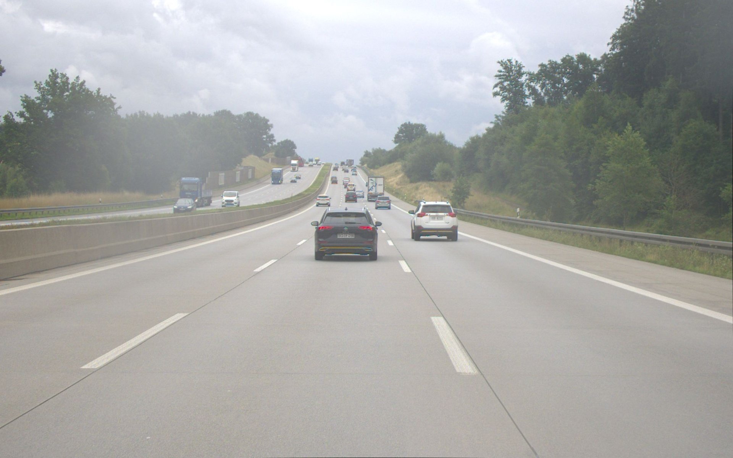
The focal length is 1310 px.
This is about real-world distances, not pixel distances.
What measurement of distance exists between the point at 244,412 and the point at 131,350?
4.15 m

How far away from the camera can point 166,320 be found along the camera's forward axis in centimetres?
1723

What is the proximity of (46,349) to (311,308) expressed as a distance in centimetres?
607

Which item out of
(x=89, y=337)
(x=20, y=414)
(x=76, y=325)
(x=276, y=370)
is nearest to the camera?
(x=20, y=414)

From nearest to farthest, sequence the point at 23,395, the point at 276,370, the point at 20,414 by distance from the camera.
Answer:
the point at 20,414
the point at 23,395
the point at 276,370

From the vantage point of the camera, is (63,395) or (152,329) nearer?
(63,395)

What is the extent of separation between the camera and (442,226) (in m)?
52.5

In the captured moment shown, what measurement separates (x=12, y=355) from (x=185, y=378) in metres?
2.55

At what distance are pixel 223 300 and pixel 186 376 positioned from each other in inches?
351

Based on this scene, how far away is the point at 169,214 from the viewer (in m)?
49.6

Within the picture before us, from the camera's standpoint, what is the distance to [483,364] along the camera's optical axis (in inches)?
505

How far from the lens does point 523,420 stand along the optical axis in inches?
371

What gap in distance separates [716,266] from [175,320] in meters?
18.4

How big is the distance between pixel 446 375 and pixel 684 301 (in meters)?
10.7

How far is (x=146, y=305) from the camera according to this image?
1965cm

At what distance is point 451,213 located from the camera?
5255 centimetres

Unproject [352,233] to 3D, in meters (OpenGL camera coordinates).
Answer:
(-0.30, -0.23, -33.25)

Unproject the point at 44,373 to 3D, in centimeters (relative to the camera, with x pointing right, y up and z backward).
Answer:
(-286, -133, -1173)

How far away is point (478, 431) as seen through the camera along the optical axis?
9.03m

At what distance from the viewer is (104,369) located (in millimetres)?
12160

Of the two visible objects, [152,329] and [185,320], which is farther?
[185,320]

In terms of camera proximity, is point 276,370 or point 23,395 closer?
point 23,395

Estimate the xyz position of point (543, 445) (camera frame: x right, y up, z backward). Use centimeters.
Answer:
(117, -143, -850)
